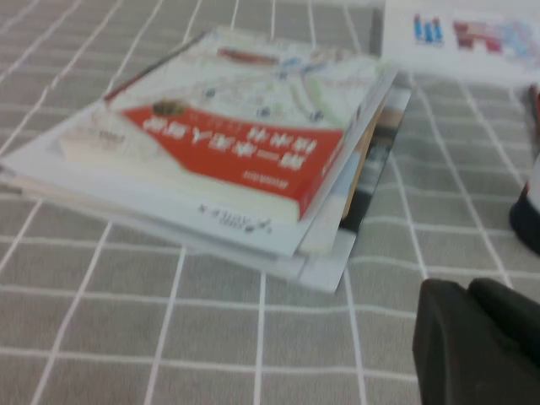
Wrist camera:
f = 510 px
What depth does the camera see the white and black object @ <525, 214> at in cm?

Its depth is about 32.9 centimetres.

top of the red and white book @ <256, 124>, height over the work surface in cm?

It reaches 3.2 centimetres.

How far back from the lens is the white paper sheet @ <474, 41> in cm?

58.9 centimetres from the camera.

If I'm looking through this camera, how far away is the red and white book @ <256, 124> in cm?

36.7 centimetres, roughly.

